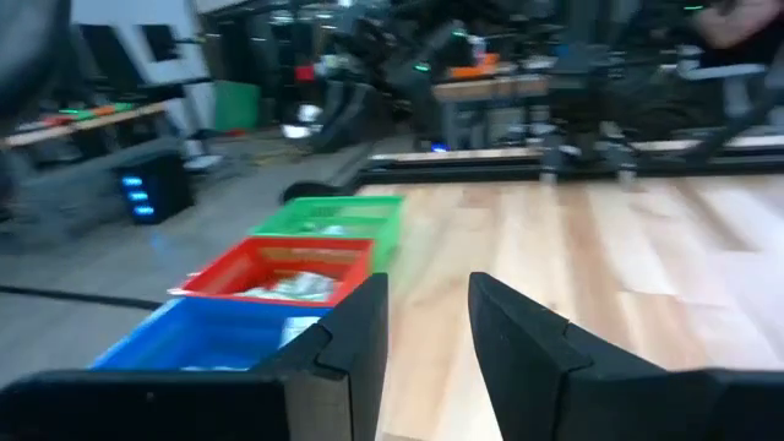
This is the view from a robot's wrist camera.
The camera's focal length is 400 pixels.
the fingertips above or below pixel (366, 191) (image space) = below
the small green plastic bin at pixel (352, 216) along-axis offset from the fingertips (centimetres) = 38.1
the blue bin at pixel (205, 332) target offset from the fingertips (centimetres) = left 17.2; down 14.6; forward 18.8
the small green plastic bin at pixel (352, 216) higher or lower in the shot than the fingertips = higher
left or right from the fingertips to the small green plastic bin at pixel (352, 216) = left
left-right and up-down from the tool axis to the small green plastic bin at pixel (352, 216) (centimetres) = left 6.5; down 10.7
